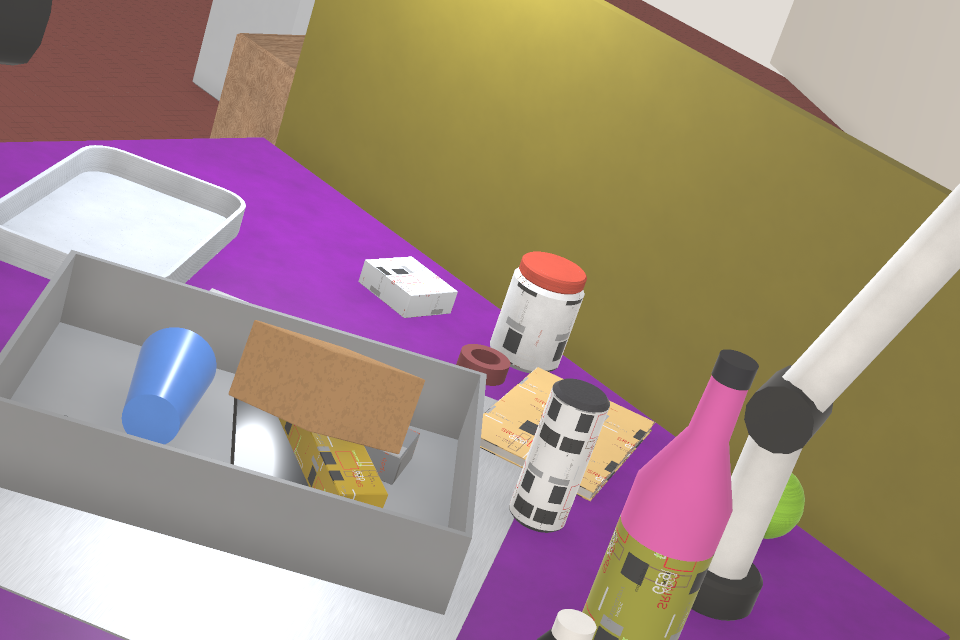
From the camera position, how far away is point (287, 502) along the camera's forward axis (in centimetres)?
139.0

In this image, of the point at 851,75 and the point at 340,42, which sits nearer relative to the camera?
the point at 340,42

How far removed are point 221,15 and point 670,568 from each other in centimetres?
327.7

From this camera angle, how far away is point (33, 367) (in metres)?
1.572

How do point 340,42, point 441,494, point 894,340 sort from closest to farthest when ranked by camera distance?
point 441,494 < point 894,340 < point 340,42

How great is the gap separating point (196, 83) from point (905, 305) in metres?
3.260

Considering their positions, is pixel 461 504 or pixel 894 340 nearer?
pixel 461 504

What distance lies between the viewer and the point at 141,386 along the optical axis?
1.487 metres

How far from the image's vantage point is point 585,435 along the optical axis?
5.078 feet

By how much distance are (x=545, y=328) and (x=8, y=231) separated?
0.550 metres

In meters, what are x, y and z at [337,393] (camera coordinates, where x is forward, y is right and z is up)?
(1.446, -0.116, -0.060)

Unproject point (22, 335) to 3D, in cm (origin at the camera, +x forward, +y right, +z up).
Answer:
(147.5, -37.9, -1.3)

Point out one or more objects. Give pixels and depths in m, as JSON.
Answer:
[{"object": "cup", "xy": [167, 383], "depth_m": 1.492}, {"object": "tray", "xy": [117, 216], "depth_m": 1.917}]

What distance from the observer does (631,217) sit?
1.916m

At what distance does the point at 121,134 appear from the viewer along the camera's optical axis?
401.2cm

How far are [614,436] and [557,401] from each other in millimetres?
255

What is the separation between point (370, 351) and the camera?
166.0 centimetres

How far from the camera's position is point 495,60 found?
2034 millimetres
